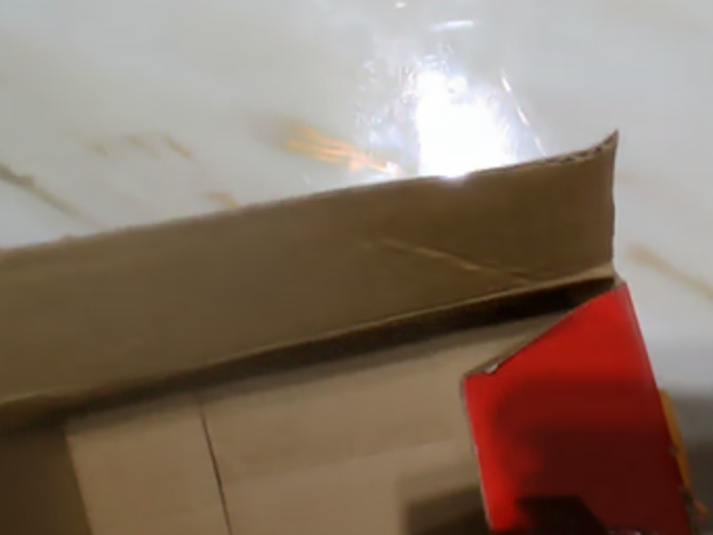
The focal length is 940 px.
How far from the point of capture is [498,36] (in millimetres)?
383

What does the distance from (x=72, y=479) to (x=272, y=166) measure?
0.152 metres

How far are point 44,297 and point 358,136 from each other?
7.79 inches

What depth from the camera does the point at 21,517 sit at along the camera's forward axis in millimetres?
346

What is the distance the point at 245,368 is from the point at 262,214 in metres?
0.199

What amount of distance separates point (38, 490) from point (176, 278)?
0.188 m

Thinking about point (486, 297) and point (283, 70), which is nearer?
point (486, 297)

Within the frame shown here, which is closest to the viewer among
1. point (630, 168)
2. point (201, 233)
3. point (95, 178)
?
point (201, 233)

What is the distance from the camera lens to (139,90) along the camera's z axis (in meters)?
0.402

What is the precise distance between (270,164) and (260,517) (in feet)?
0.478

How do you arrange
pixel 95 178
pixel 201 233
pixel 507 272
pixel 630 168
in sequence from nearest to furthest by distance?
pixel 201 233 < pixel 507 272 < pixel 630 168 < pixel 95 178

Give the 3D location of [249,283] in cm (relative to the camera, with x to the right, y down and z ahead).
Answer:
(-2.4, 0.4, 21.8)

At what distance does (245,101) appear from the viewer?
0.397 metres

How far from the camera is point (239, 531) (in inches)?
15.25

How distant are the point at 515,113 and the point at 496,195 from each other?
195mm

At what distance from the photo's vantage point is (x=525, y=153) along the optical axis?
0.382m

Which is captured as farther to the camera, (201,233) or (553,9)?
(553,9)

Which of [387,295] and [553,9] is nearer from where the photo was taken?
[387,295]

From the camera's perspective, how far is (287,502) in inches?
15.19

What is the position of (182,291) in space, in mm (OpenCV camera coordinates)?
(-40, 6, 219)

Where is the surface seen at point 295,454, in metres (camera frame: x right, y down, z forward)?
(-0.025, 0.077, 0.386)

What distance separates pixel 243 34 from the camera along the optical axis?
39.6 centimetres

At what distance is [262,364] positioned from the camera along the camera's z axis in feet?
1.272
